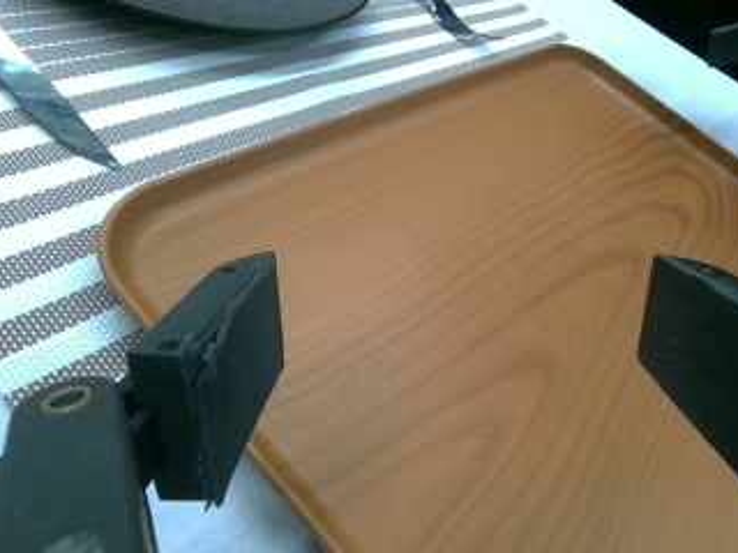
Depth estimate for the spot at column 91, row 372, please.
A) 23.7 centimeters
B) 36.3 centimeters
C) 55.5 centimeters
D) 15.5 centimeters
-> D
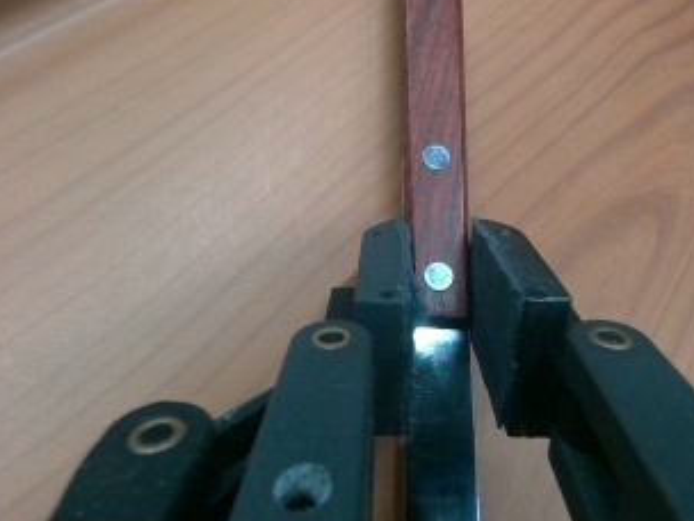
Depth estimate for the spot at column 409, row 229, please.
A) 0.9 centimeters
B) 4.4 centimeters
C) 9.6 centimeters
D) 2.0 centimeters
-> C
